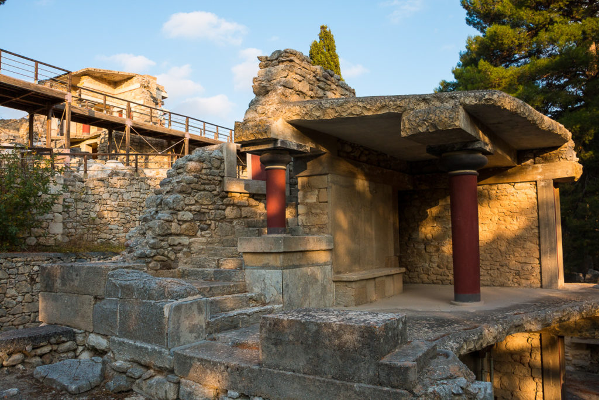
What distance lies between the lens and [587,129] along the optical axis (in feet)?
40.9

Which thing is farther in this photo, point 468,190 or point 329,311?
point 468,190

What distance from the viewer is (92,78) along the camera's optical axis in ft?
86.5

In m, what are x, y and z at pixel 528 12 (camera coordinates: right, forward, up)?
(7.47, 14.56, 6.13)

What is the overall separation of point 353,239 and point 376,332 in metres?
4.20

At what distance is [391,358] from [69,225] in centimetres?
1225

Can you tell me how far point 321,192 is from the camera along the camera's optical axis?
680 cm

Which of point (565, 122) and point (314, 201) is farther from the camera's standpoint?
point (565, 122)

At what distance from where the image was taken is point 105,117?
61.9 feet

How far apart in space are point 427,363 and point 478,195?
256 inches

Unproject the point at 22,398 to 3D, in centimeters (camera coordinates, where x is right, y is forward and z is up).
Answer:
(-259, 417, -185)

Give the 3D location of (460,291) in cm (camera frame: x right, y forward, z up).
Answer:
(231, 639, -132)

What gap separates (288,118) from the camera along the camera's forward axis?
6.12m

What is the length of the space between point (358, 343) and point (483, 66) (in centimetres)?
1349

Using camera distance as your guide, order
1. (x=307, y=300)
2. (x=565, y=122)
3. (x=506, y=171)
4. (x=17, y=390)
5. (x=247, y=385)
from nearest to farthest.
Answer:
(x=247, y=385)
(x=17, y=390)
(x=307, y=300)
(x=506, y=171)
(x=565, y=122)

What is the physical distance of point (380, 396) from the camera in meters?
2.88

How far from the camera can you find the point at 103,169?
14.6m

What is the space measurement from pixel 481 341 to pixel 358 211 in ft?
10.2

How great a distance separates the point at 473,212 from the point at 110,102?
24519 millimetres

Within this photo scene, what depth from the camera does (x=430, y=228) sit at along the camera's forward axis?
9.79 metres

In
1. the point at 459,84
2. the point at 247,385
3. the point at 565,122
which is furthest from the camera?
the point at 459,84

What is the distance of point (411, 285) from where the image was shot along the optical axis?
368 inches

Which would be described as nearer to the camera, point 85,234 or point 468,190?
point 468,190
